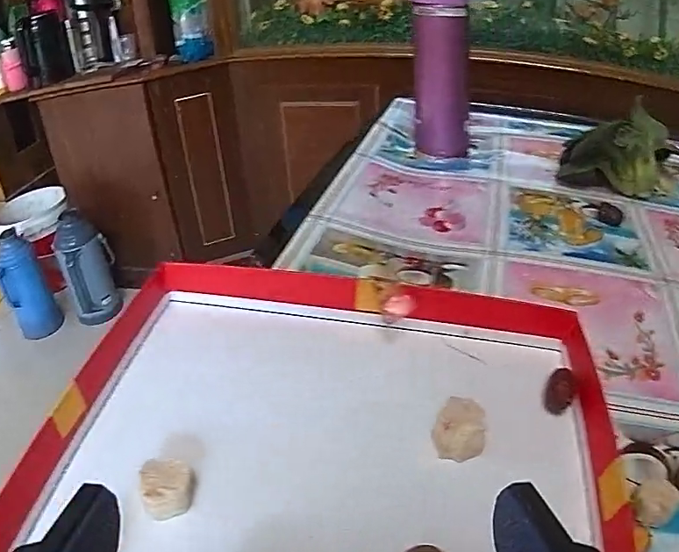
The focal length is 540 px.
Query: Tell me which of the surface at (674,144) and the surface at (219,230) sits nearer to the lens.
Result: The surface at (674,144)
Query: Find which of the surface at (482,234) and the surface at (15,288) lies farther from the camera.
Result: The surface at (15,288)
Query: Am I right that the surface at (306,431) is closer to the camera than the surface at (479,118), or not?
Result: Yes
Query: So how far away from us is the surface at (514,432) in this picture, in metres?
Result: 0.257 m
